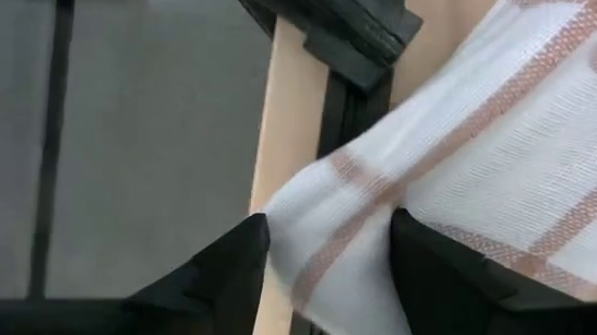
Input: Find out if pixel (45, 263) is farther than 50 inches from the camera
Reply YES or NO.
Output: NO.
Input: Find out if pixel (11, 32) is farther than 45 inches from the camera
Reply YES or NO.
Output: NO.
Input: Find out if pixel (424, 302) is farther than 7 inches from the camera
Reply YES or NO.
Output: NO.
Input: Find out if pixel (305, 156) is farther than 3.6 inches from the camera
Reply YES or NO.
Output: YES.
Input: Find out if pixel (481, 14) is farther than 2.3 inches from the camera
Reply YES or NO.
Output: YES.
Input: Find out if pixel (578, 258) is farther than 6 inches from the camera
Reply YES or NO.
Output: NO.
